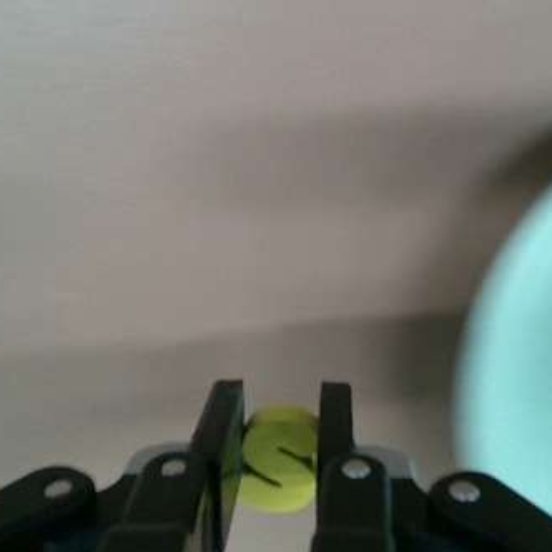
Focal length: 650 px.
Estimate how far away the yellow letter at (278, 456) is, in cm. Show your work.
Physical size ≈ 2.6 cm
Opposite edges: (277, 513), (280, 404)
Apparent size = sqrt((280 - 277)^2 + (513 - 404)^2) = 109 px
Depth = focal length * physical size / apparent size = 650 * 2.6 / 109 = 15.5 cm
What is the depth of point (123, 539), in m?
0.093
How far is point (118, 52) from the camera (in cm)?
19.9
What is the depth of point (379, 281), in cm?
21.8
